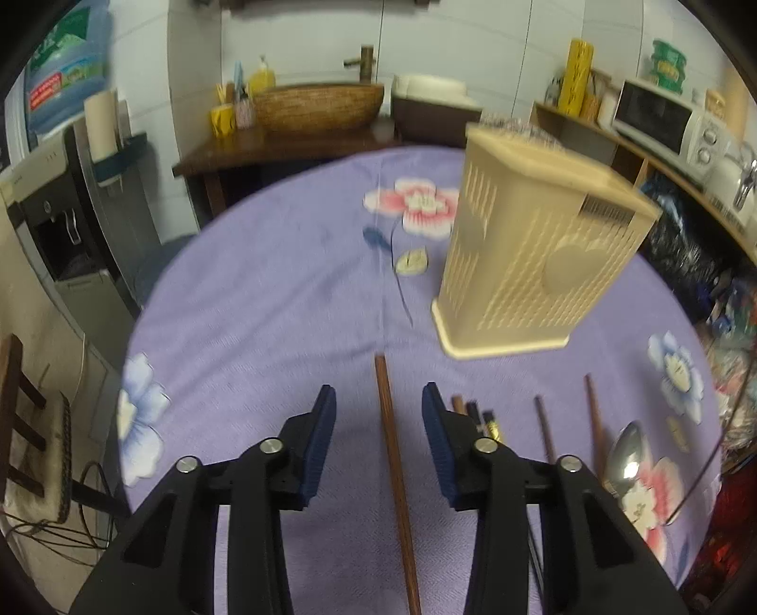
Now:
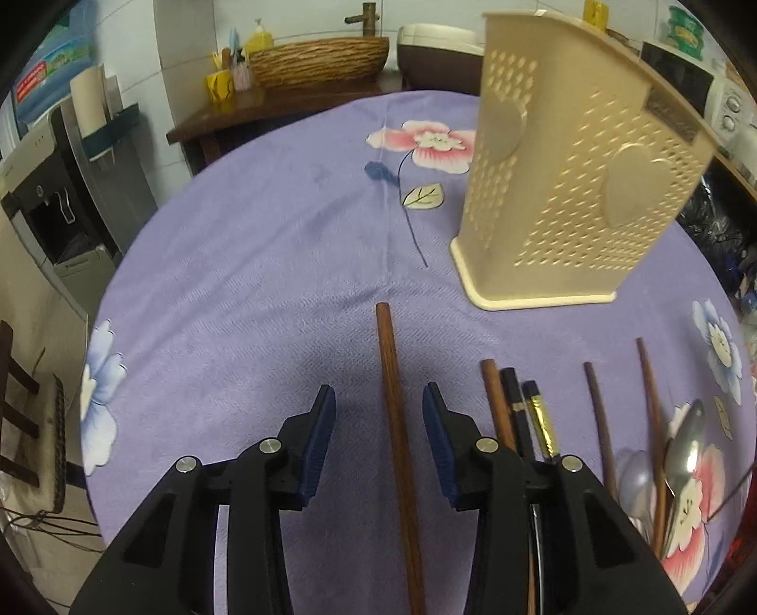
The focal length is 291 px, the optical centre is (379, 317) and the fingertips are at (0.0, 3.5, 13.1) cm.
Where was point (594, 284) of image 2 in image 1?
[547, 333]
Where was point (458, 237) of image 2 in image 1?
[438, 300]
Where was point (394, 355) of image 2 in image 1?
[389, 393]
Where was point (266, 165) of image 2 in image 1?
[275, 221]
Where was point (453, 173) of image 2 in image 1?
[437, 236]
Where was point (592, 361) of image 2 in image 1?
[542, 395]
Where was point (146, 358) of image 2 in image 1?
[189, 390]
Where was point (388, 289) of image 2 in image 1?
[383, 344]
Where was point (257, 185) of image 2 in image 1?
[269, 241]
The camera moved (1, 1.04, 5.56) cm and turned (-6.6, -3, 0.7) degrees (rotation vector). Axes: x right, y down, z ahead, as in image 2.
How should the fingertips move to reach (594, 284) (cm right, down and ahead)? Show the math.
Same point in image 1: (547, 333)
Lens distortion: too large to triangulate
Depth by eye ≈ 15.3 cm
Right of the camera ≈ 14.2 cm
Down from the camera ≈ -2.2 cm
Offset = (right, down, depth) - fingertips = (14.2, -2.2, 15.3) - (0.0, 3.5, 13.1) = (14.2, -5.7, 2.2) cm
If I closed now, would that point be between the fingertips? no
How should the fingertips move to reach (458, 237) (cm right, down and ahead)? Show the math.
Same point in image 1: (438, 300)
Lens distortion: too large to triangulate
Depth by eye ≈ 18.4 cm
Right of the camera ≈ 5.3 cm
Down from the camera ≈ -5.3 cm
Offset = (right, down, depth) - fingertips = (5.3, -5.3, 18.4) - (0.0, 3.5, 13.1) = (5.3, -8.8, 5.3) cm
If I closed now, would that point be between the fingertips? no
